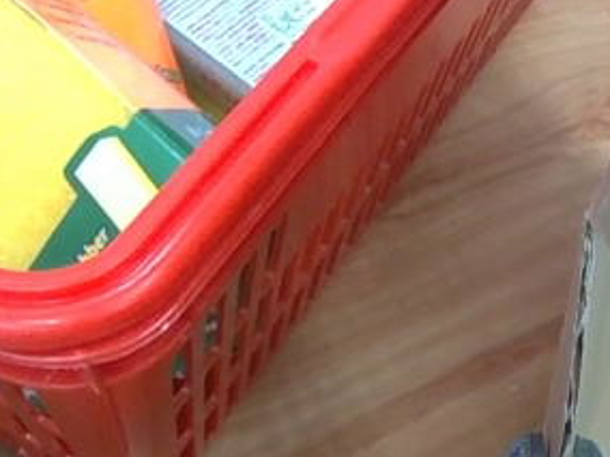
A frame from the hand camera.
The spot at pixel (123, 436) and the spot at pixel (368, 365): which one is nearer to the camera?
spot at pixel (123, 436)
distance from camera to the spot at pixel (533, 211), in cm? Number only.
46.8
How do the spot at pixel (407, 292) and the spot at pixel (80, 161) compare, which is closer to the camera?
spot at pixel (80, 161)
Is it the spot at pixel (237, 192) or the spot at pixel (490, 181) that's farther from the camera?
spot at pixel (490, 181)
